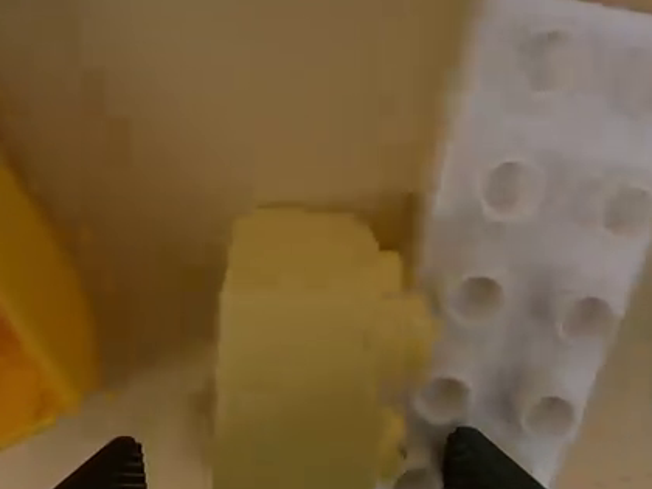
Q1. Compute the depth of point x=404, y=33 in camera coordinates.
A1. 3.4 in.

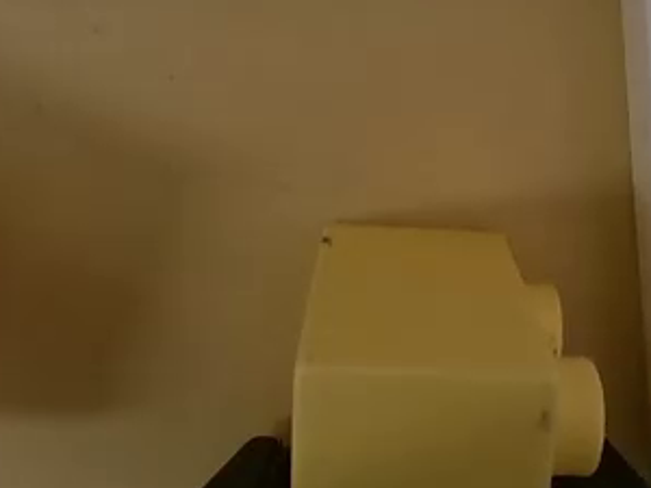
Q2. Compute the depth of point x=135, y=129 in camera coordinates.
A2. 3.5 in.

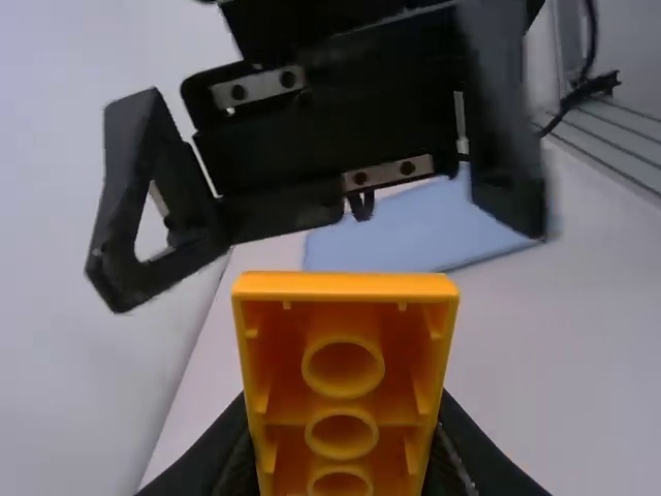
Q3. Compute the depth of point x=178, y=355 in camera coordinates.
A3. 24.1 in.

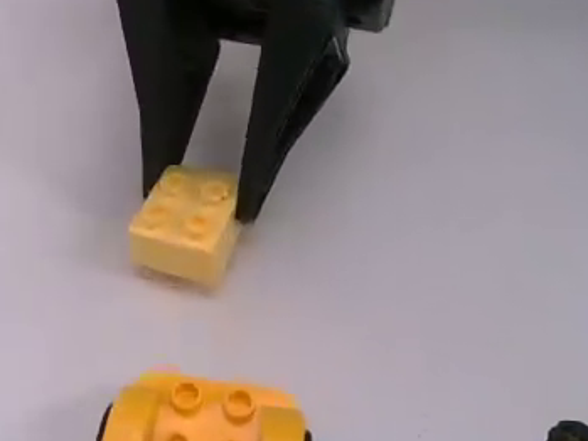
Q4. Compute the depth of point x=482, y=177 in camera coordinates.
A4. 11.5 in.

